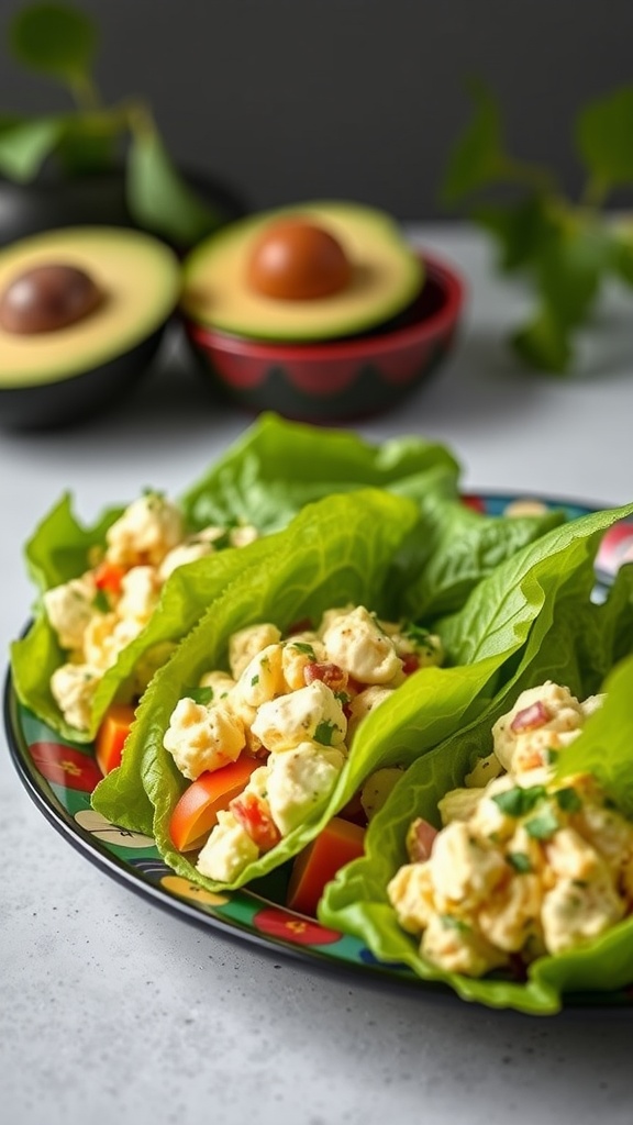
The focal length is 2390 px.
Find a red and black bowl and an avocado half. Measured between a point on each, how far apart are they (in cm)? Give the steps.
Red and black bowl: pixel (337, 361), depth ≈ 98.8 cm
Avocado half: pixel (308, 316), depth ≈ 100.4 cm
Difference across the image ≈ 2.4 cm
Depth difference = 100.4 - 98.8 = 1.6 cm
Total distance = √(difference across the image² + depth difference²) = √(2.4² + 1.6²) = 2.9 cm
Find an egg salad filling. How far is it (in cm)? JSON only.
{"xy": [287, 720], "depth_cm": 68.7}
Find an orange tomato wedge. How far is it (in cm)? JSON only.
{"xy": [322, 862], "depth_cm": 68.0}
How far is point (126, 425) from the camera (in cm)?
103.7
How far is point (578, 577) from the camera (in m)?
0.732
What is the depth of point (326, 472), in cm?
83.9
